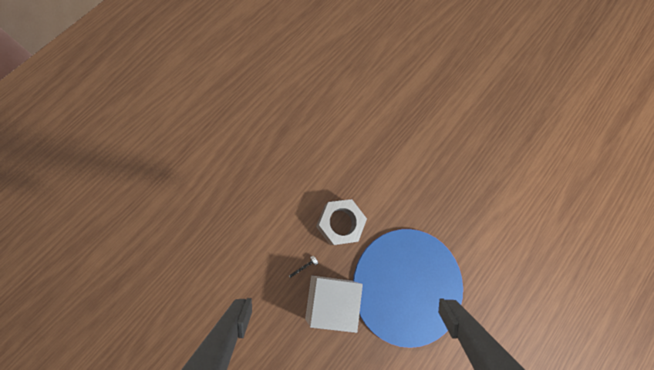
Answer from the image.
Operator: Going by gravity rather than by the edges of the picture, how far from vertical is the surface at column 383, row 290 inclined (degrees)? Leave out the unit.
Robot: 90
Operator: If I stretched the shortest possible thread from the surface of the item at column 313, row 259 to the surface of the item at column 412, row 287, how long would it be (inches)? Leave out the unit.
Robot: 1
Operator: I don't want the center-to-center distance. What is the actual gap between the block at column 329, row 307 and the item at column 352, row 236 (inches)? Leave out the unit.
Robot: 1
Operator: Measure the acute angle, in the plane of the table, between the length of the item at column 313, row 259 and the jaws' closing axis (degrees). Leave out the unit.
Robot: 33
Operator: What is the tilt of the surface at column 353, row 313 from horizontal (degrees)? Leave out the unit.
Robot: 0
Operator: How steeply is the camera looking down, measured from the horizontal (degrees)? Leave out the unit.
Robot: 76
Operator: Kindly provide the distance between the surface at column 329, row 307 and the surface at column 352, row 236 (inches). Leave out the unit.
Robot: 2
